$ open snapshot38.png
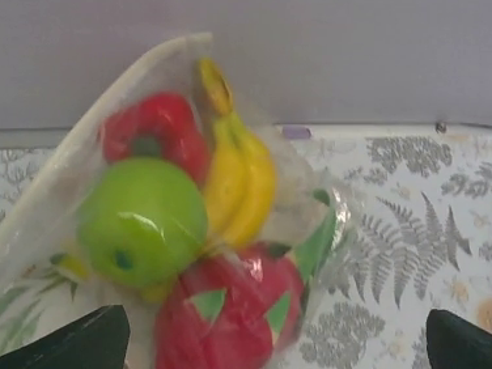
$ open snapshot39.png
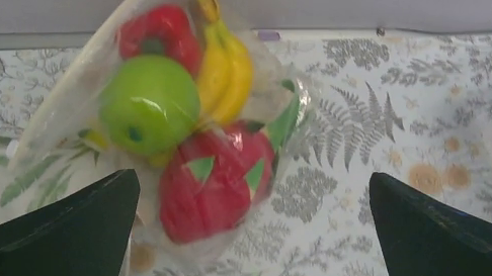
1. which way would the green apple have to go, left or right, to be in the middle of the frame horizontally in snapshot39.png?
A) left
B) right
B
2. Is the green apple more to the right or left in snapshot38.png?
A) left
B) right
A
